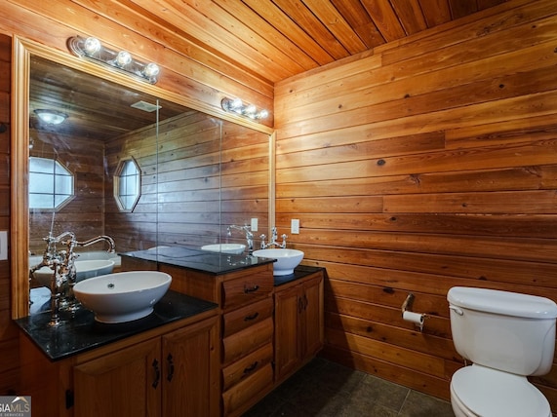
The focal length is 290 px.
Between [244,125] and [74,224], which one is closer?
[74,224]

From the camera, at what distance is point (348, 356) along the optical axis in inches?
91.5

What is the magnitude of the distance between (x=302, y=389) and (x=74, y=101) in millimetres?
2254

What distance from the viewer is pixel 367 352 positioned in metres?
2.24

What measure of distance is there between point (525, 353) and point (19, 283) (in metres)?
2.39

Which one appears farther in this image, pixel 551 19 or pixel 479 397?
pixel 551 19

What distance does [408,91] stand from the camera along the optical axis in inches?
80.7

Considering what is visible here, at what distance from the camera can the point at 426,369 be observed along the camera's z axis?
1.98 m

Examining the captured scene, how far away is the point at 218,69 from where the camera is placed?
2236 mm

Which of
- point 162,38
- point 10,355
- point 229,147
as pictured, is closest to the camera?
point 10,355

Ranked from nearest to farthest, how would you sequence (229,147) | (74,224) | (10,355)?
(10,355)
(74,224)
(229,147)

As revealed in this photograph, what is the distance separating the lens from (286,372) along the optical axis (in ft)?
6.65

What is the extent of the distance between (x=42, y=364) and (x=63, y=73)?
4.33 ft

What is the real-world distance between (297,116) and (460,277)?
178 centimetres

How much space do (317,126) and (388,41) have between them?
0.78 meters

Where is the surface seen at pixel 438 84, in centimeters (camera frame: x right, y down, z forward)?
(106, -82, 194)

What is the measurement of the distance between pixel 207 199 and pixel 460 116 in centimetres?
183

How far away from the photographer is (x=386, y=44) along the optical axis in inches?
83.7

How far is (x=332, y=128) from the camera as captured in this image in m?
2.40

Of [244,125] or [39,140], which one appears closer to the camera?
[39,140]

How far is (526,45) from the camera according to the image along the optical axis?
168cm

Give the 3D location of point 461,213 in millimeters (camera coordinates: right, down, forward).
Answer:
(1161, 34, 1851)

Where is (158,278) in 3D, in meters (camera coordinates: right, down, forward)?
(-0.65, 0.38, 1.61)
